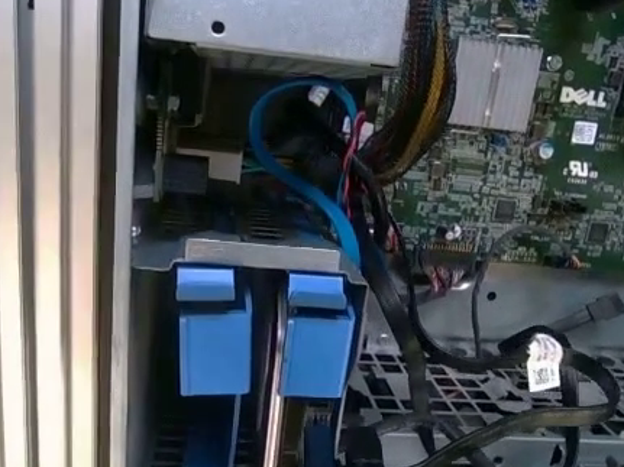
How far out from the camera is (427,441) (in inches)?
9.75

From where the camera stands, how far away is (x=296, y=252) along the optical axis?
0.164 m

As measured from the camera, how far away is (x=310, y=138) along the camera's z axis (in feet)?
0.746

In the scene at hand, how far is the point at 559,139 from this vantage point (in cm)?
30.9

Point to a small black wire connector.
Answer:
(319, 427)

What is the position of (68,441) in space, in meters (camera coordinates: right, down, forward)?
(-0.149, 0.128, 0.337)

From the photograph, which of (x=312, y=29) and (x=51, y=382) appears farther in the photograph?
(x=51, y=382)

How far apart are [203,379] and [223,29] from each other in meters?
0.098

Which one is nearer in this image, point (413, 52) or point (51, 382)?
point (413, 52)

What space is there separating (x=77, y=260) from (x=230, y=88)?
5.92 inches

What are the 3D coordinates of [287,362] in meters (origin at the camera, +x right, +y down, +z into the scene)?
(-0.007, 0.039, 0.169)

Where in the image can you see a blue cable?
(278, 171)

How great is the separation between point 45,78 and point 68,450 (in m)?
0.218

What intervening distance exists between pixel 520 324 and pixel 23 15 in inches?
12.66

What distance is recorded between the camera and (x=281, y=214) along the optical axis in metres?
0.215

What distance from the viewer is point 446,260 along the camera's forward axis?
31.2cm

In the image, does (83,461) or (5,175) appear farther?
(83,461)

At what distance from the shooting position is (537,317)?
34.7 cm

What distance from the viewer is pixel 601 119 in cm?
31.0
